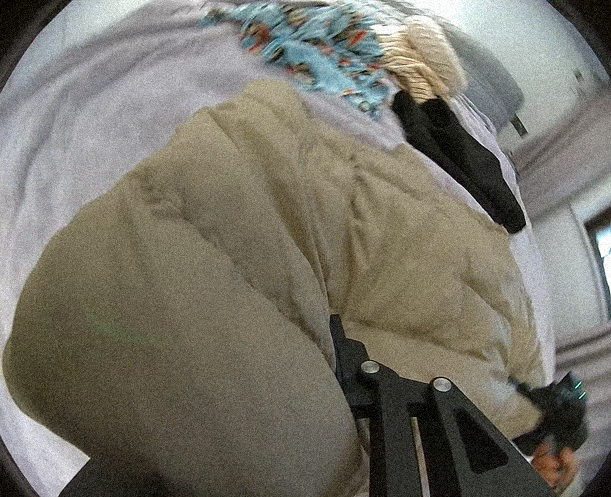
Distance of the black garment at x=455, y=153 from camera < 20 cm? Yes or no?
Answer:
no
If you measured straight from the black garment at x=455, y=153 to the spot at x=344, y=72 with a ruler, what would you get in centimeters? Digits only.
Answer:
27.1
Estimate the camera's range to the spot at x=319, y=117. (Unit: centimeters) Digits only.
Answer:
25.4
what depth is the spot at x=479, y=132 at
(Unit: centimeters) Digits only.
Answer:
77.7
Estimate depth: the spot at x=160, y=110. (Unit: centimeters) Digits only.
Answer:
18.5
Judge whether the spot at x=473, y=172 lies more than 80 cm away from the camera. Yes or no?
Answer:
no
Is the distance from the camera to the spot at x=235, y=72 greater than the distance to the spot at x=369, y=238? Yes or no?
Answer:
yes
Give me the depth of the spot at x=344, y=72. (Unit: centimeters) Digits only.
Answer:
34.1
